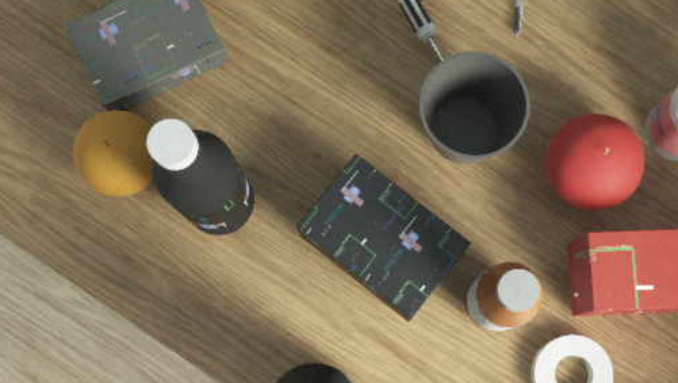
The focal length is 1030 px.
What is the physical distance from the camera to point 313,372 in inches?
27.63

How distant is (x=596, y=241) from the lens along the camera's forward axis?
79.0 cm

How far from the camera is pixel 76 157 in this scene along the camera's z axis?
0.838 metres

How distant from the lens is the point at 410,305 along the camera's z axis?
803 millimetres

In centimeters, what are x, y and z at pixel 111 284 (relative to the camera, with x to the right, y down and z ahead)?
(-19.3, 7.9, 87.3)

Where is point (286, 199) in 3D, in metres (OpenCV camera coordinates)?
(-0.045, 0.007, 0.882)

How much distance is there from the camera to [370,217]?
32.10 inches

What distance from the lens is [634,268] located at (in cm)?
78.6

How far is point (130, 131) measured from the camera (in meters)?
0.832

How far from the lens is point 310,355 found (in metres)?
0.859

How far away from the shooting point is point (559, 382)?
85.1cm
